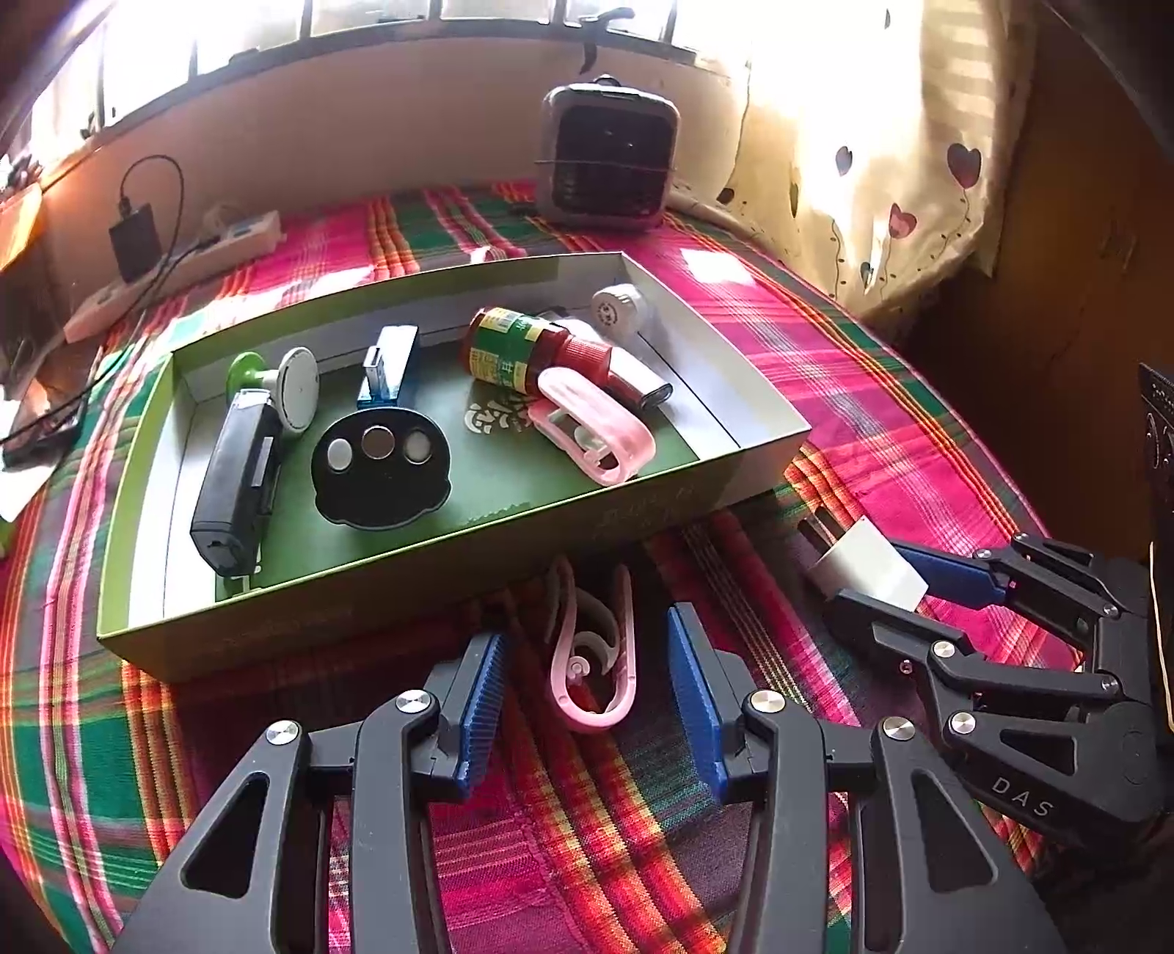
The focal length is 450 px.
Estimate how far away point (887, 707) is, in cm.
12.2
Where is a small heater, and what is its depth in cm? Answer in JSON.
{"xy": [609, 137], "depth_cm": 27.8}
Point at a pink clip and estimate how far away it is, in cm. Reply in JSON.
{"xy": [617, 435], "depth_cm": 15.0}
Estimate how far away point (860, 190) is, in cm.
38.5
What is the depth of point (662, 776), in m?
0.107
